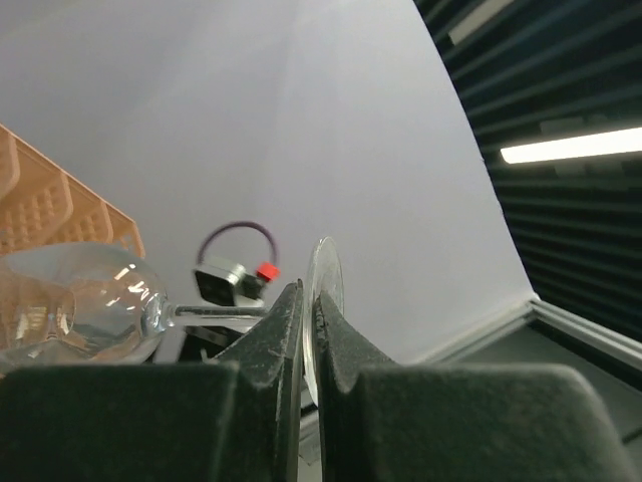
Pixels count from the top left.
Input: Which one is more in the foreground, the spot at pixel (59,139) or the spot at pixel (448,438)?
Output: The spot at pixel (448,438) is nearer the lens.
Input: Can you estimate how far the spot at pixel (612,235) is from the spot at pixel (448,438) in inches?
Output: 127.5 inches
Input: Depth estimate for the spot at pixel (262,94), please. Report lengths in inches.
Output: Its depth is about 31.7 inches.
